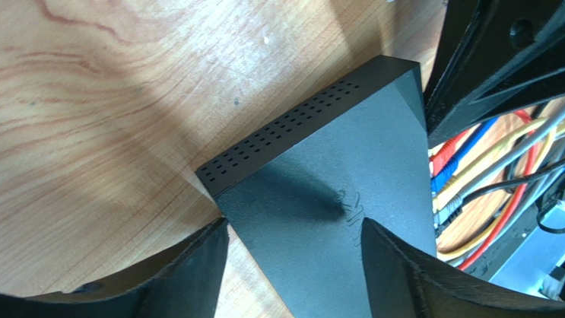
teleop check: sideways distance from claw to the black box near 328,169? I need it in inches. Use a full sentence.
The TCP must translate sideways to align with the black box near 328,169, by 0.6in to the right.
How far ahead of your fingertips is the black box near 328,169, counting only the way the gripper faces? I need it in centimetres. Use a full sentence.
Along the tool axis, the black box near 328,169 sits beyond the tool tip by 1.2cm.
